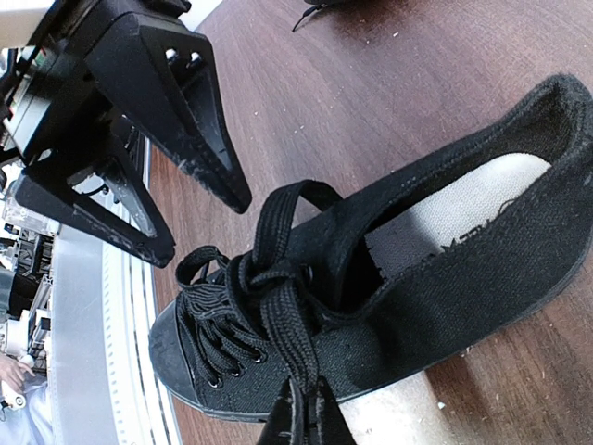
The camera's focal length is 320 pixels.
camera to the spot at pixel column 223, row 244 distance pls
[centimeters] Close to 22.3 centimeters.
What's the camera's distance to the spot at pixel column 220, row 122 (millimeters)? The spot at pixel column 220, row 122 sits about 122 millimeters away.
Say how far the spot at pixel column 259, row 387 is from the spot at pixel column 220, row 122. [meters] 0.118 meters
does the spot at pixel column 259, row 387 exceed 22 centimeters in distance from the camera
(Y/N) N.
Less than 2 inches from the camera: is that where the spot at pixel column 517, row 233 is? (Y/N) N.
